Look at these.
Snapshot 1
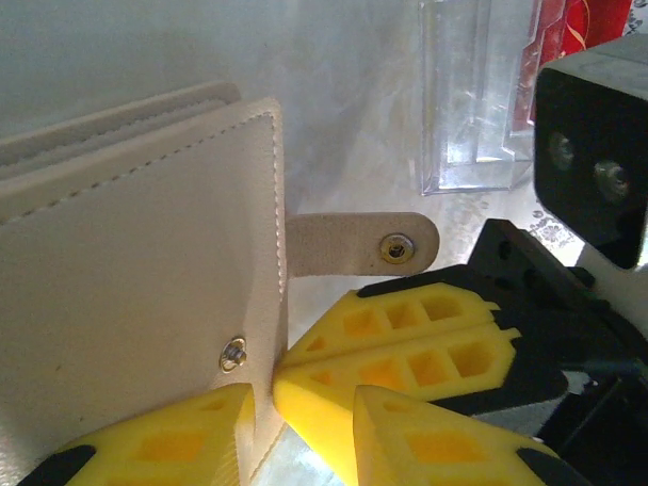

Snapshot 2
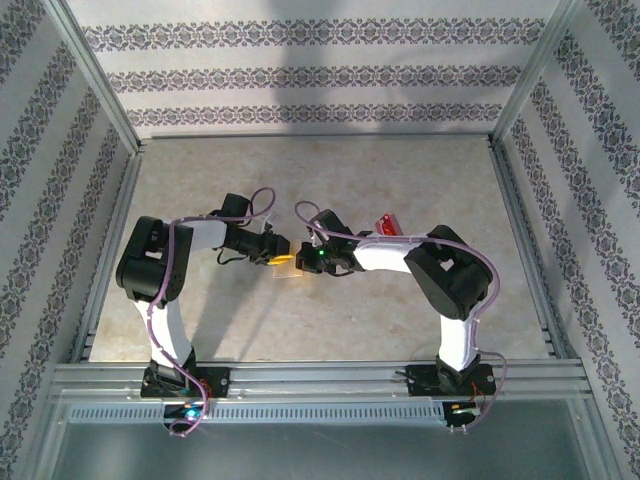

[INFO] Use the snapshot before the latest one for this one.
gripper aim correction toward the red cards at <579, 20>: 0.149 metres to the right and 0.086 metres up.
